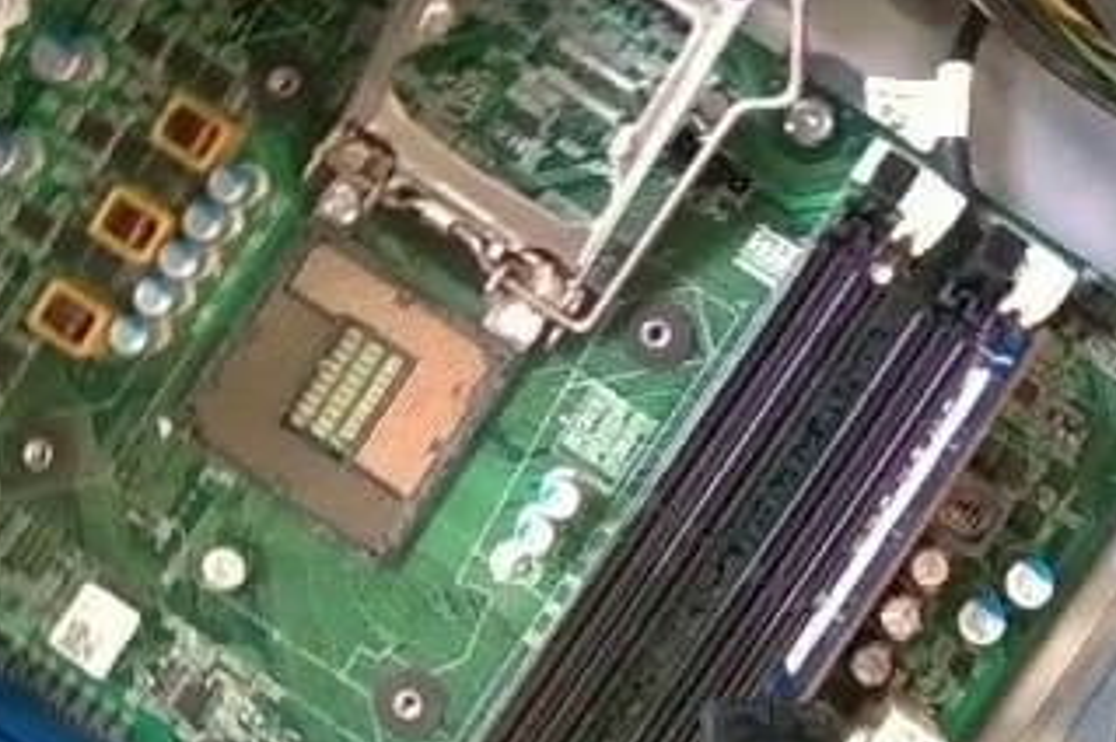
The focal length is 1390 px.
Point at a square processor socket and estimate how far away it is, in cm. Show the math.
Location: (362, 390)
Edges: (248, 327), (452, 463)
Size in pixels = √((452 − 248)² + (463 − 327)²) = 245 px
Real size ≈ 4.1 cm
Distance = focal length × real size / size in pixels = 1390 × 4.1 / 245 = 23.3 cm
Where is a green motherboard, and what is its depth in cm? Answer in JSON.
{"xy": [12, 166], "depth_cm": 22.5}
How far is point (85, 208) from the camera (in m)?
0.231
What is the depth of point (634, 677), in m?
0.226
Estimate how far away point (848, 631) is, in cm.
21.3
